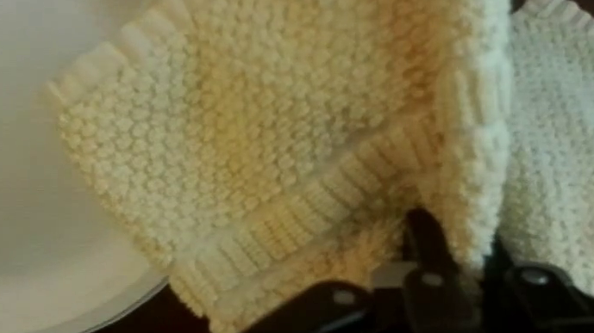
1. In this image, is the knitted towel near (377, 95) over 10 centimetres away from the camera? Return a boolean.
true
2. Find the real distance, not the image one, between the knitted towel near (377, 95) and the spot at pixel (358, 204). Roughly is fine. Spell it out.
three centimetres
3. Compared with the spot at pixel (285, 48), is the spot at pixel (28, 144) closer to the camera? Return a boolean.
false
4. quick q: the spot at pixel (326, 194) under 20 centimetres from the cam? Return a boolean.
true
